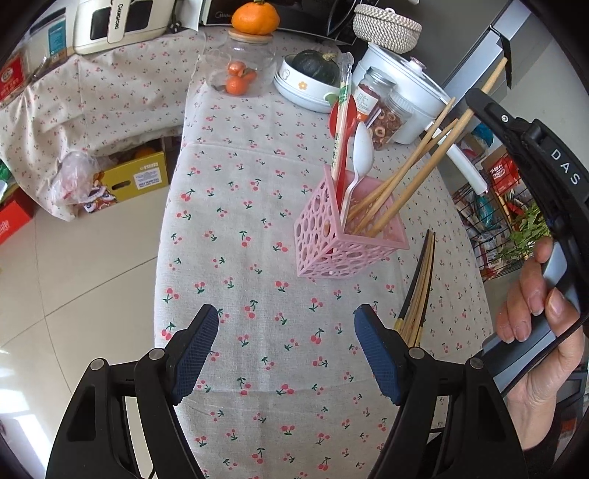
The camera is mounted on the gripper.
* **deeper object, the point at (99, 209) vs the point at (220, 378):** The point at (99, 209).
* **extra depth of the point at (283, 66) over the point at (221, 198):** 3 inches.
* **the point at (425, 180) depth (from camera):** 17 inches.
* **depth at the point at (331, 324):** 9 inches.
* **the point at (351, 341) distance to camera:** 9 inches.
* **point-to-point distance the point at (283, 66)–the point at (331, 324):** 18 inches.
